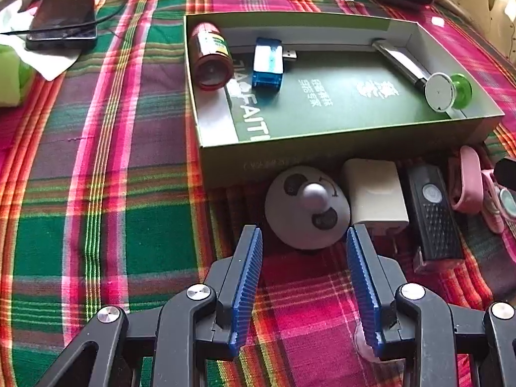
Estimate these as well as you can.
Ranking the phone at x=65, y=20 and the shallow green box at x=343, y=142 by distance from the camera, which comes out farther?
The phone is the more distant one.
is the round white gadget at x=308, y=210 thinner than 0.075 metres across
yes
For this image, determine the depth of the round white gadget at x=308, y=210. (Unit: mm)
Estimated at 145 millimetres.
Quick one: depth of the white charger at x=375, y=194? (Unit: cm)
The depth is 15.9 centimetres.
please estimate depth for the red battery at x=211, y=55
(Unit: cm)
Close to 18.8 centimetres.
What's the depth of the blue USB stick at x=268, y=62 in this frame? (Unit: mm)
219 millimetres.
